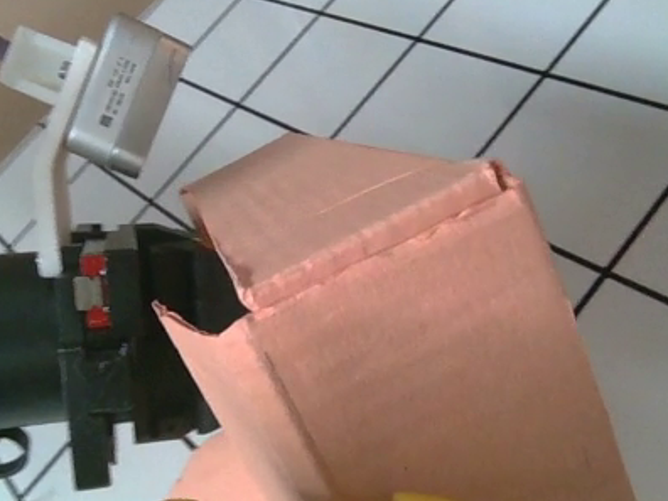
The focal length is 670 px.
How far is the spot at pixel x=574, y=19 from me, looking through this camera (millimeters)? Digits only. 429
If I'm looking through this camera, how far away is the spot at pixel x=447, y=360 (millimeters)? Digits only. 91
Between the spot at pixel x=26, y=410 and the spot at pixel x=444, y=198, what's closest to the camera? spot at pixel x=444, y=198
Camera distance of the spot at pixel x=108, y=216 (millimeters)? Digits only. 503
Estimate how far from the lens the spot at pixel x=134, y=343 is. Give it in millimeters. Digits only. 177
